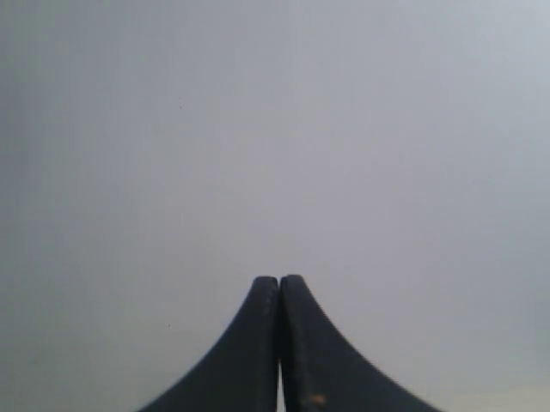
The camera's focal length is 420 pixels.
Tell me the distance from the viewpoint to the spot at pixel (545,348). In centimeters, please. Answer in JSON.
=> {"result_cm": 69.2}
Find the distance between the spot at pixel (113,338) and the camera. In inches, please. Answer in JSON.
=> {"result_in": 27.8}
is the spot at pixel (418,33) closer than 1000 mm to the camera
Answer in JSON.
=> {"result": true}
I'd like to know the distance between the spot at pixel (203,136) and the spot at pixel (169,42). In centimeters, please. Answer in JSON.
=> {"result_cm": 15.8}
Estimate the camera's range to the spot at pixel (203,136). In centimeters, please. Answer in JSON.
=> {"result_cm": 68.5}
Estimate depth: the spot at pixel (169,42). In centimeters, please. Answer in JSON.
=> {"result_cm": 67.9}
